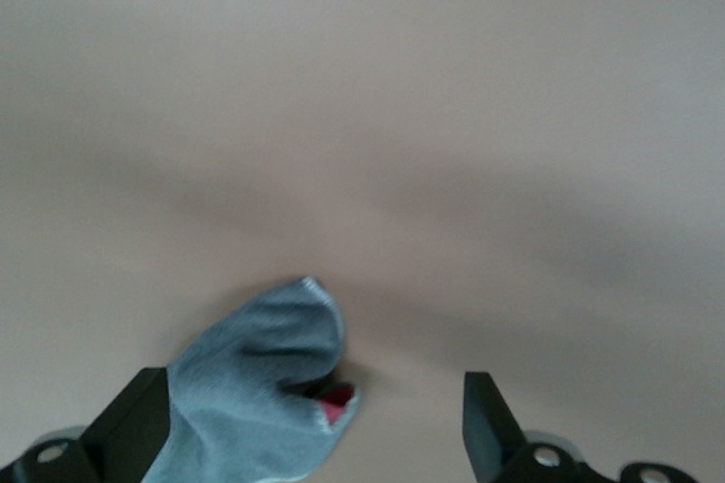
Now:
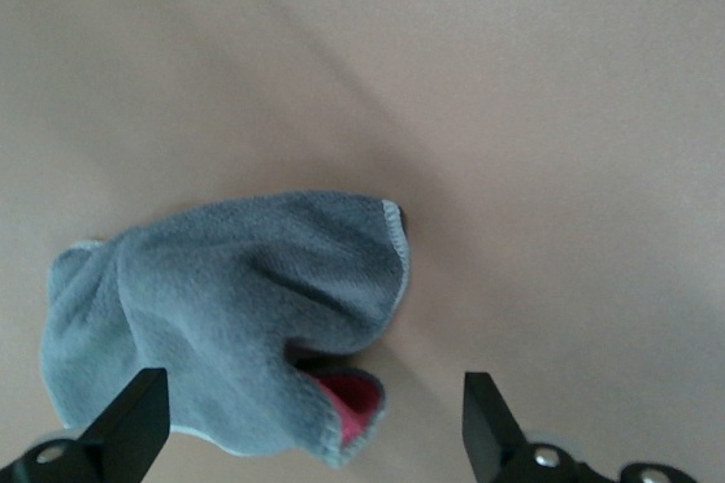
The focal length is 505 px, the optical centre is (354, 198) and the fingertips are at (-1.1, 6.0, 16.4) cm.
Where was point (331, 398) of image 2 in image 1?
[318, 402]
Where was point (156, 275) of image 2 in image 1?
[195, 384]
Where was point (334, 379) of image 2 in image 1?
[326, 394]
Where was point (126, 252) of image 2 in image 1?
[171, 381]
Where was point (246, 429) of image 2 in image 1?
[294, 458]
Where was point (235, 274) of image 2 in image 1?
[237, 361]
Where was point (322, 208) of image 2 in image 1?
[270, 301]
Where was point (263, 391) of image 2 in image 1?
[274, 412]
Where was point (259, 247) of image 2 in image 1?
[244, 340]
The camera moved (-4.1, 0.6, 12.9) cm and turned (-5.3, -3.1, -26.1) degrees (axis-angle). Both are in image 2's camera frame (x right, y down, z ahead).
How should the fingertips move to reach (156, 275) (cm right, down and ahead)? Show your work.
In image 1: (195, 384)
Lens distortion: small
Corrected for the turn = (195, 384) rotated by (5.3, 3.1, 26.1) degrees = (174, 253)
Shift in y = 253 - 275 = -22 px
Pixels from centre = 253 - 198 = 55 px
Depth = (focal length * move down - pixels from centre * move ahead) / shift = (505 * 0.6 - 55 * 12.9) / (-22) = (303 - 709.5) / (-22) = -406.5 / (-22) = 18.5 cm
Right of the camera = (x - centre x) * depth / focal length = (156 - 354) * 18.5 / 505 = -7.3 cm
Down from the camera = (y - centre y) * depth / focal length = (275 - 198) * 18.5 / 505 = 2.8 cm
Offset = (right, down, depth) - fingertips = (-7.3, 2.8, 18.5) - (-1.1, 6.0, 16.4) = (-6.2, -3.2, 2.1) cm
Between the fingers? no
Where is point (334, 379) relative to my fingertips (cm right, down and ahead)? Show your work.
In image 1: (326, 394)
Lens distortion: small
Corrected for the turn = (326, 394) rotated by (5.3, 3.1, 26.1) degrees = (283, 318)
Shift in y = 318 - 379 = -61 px
Pixels from centre = 318 - 198 = 120 px
Depth = (focal length * move down - pixels from centre * move ahead) / shift = (505 * 0.6 - 120 * 12.9) / (-61) = (303 - 1548) / (-61) = -1245 / (-61) = 20.4 cm
Right of the camera = (x - centre x) * depth / focal length = (334 - 354) * 20.4 / 505 = -0.8 cm
Down from the camera = (y - centre y) * depth / focal length = (379 - 198) * 20.4 / 505 = 7.3 cm
Offset = (right, down, depth) - fingertips = (-0.8, 7.3, 20.4) - (-1.1, 6.0, 16.4) = (0.3, 1.3, 4.0) cm
Between the fingers? no
